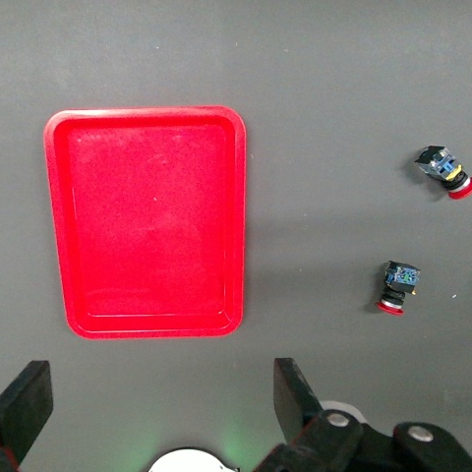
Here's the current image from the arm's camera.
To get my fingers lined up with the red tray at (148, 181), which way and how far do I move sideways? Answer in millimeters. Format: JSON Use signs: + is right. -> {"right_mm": -46}
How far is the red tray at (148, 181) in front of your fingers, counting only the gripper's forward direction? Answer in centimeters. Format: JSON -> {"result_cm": 39}
